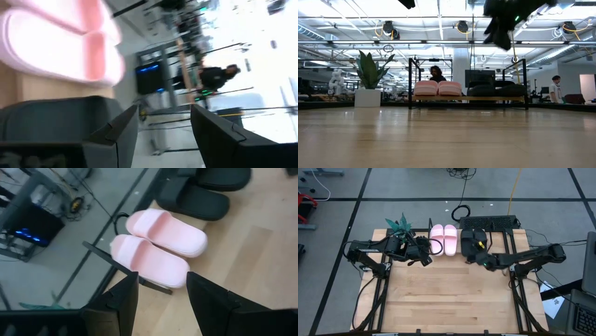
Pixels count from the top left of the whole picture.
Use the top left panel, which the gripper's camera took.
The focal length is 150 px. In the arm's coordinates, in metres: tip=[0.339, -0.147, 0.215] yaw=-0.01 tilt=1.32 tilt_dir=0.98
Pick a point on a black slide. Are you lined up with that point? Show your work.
Black slide: at (55, 121)
Going straight down, the gripper lands at: (28, 135)
Gap right in the picture ≈ 0.026 m
Gap up in the picture ≈ 0.023 m
Picture right, in the arm's axes = (cos(yaw), sin(yaw)) = (cos(-0.01), sin(-0.01)) = (1.000, -0.010)
Picture up, in the arm's axes = (-sin(yaw), cos(yaw)) = (0.010, 1.000)
Move = gap right × picture right + gap up × picture up = 0.026 × (1.000, -0.010) + 0.023 × (0.010, 1.000) = (0.026, 0.023) m
Target = tip + move = (0.339, -0.147) + (0.026, 0.023) = (0.365, -0.124) m
Distance to move = √(0.026² + 0.023²) = 0.035 m
Lined up (within 0.02 m)? 0.035 ≥ 0.02, so no
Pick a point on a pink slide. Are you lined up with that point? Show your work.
Pink slide: at (61, 42)
Going straight down, the gripper lands at: (28, 135)
Gap right in the picture ≈ -0.015 m, after correcting for the viewing angle (in raw pixels, the point is right of the landing spot)
Gap up in the picture ≈ 0.134 m
Picture right, in the arm's axes = (cos(yaw), sin(yaw)) = (cos(-0.01), sin(-0.01)) = (1.000, -0.010)
Picture up, in the arm's axes = (-sin(yaw), cos(yaw)) = (0.010, 1.000)
Move = gap right × picture right + gap up × picture up = -0.015 × (1.000, -0.010) + 0.134 × (0.010, 1.000) = (-0.014, 0.134) m
Target = tip + move = (0.339, -0.147) + (-0.014, 0.134) = (0.325, -0.013) m
Distance to move = √((-0.014)² + 0.134²) = 0.135 m
Lined up (within 0.02 m)? 0.135 ≥ 0.02, so no
